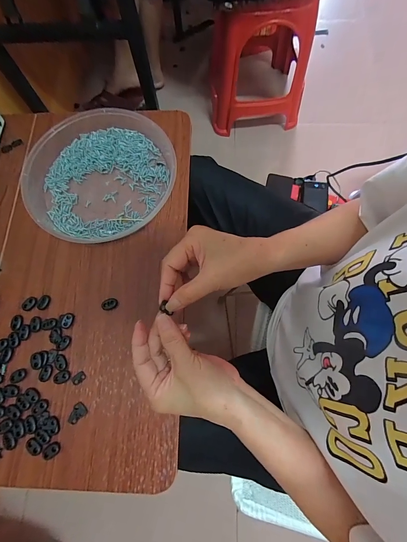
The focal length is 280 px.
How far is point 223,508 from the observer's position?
44.53 inches

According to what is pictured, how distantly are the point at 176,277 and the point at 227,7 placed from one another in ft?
2.779

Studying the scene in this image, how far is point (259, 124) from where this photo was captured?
1.115 meters

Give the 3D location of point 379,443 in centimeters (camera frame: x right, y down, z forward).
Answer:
(13.0, 12.8, 20.4)

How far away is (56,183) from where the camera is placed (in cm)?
45.8

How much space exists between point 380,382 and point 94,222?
1.353 feet

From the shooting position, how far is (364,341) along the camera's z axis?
0.780 feet

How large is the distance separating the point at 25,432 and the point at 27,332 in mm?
127

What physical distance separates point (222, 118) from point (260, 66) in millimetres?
431

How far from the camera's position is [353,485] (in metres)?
0.230

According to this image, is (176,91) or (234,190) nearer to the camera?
(234,190)

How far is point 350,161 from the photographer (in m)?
1.224

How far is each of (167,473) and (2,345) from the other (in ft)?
0.920

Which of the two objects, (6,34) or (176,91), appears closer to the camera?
(6,34)

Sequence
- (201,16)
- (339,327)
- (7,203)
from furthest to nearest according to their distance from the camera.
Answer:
(201,16) → (7,203) → (339,327)

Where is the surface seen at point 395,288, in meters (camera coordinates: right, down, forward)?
(0.146, 0.014, 0.210)

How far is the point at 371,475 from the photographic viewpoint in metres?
0.218

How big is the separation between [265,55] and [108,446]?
59.44 inches

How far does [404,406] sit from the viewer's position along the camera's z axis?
189 millimetres

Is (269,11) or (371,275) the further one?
(269,11)

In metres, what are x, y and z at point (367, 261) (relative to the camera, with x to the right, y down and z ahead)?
(0.152, -0.008, 0.256)

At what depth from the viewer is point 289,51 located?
106.3cm

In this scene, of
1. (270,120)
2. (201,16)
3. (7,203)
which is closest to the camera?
(7,203)
